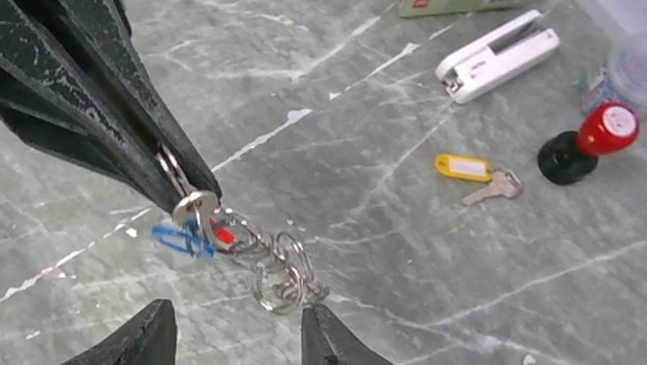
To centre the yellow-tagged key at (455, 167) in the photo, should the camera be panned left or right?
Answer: right
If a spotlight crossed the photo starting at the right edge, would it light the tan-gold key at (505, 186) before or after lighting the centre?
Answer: before
